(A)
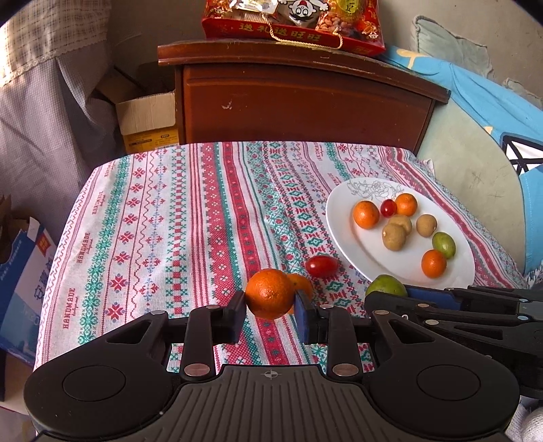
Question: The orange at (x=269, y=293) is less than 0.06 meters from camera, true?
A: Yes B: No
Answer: B

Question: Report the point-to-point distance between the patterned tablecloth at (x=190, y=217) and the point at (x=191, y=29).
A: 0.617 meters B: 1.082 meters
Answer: A

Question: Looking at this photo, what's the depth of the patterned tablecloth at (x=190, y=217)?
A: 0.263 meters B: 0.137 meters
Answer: A

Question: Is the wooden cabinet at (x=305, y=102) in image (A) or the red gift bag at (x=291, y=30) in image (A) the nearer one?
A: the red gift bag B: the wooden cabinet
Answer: B

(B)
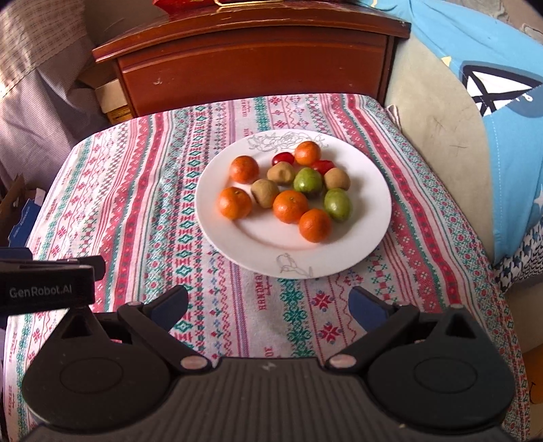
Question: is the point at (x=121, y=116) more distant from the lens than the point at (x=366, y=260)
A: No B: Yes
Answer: B

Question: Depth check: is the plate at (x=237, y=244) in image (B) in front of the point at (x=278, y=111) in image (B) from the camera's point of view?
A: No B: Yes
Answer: B

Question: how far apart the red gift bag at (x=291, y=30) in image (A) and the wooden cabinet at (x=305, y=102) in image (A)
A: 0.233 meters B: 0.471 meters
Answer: A

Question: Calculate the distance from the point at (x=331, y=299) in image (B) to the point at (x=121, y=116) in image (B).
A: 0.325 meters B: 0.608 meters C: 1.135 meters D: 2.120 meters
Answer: B

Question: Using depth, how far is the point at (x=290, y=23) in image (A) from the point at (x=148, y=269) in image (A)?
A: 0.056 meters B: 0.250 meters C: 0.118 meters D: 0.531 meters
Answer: D

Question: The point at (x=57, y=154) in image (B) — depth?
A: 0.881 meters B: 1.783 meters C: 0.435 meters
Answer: C

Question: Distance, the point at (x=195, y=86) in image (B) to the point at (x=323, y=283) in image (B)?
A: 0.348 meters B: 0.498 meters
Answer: A

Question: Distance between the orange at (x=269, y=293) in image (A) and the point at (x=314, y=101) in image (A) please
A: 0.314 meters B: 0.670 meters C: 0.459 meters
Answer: A

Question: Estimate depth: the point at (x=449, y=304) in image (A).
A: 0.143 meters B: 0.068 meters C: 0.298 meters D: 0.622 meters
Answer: A

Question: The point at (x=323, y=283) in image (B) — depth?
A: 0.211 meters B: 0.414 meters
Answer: A

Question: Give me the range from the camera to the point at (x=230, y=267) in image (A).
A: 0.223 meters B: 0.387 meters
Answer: A

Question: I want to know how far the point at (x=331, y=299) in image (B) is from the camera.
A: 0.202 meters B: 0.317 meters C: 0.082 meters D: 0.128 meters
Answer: A

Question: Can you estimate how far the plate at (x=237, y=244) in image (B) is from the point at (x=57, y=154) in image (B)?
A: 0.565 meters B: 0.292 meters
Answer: A

